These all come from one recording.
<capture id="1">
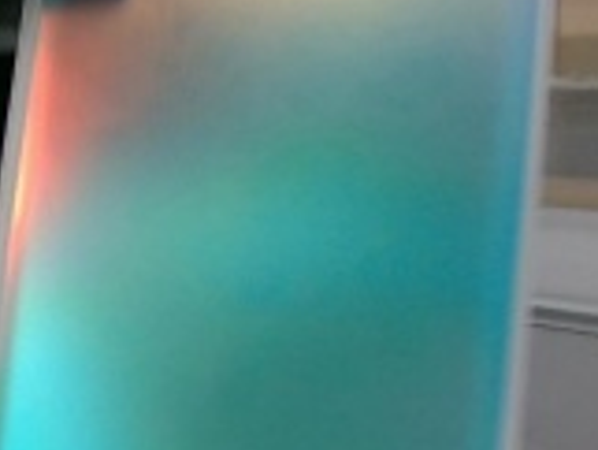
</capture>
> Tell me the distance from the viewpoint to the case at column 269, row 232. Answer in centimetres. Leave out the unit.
9.0
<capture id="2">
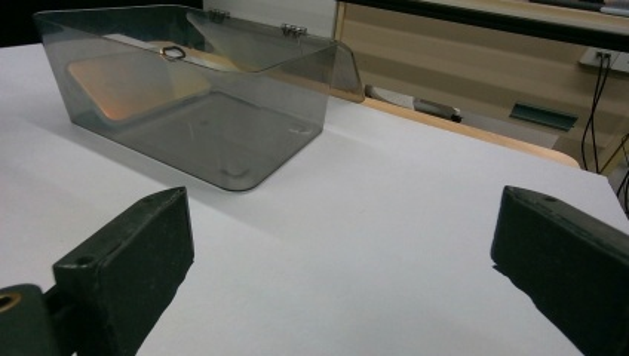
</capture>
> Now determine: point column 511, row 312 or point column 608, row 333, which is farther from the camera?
point column 511, row 312
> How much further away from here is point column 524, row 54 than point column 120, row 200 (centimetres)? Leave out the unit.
91.0
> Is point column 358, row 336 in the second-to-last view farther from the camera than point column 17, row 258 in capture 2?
no
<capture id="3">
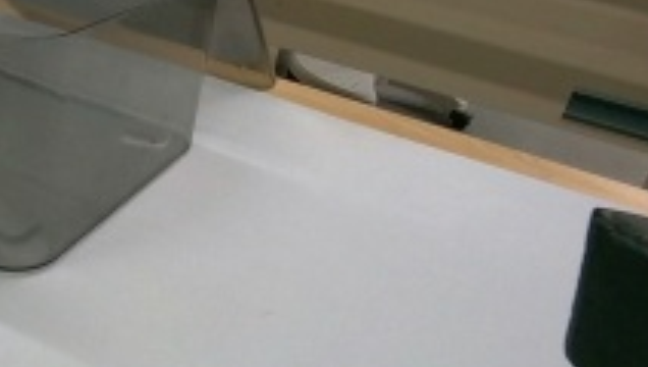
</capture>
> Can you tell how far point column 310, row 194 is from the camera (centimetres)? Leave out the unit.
36.1
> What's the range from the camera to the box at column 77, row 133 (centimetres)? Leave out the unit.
24.0
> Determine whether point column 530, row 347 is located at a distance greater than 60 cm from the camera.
no
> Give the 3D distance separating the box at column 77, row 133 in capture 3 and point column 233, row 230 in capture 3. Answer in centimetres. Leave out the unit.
9.6
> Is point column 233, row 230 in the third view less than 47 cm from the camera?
yes
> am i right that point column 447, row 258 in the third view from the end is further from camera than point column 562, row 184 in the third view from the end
no
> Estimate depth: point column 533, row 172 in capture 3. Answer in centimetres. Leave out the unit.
50.4
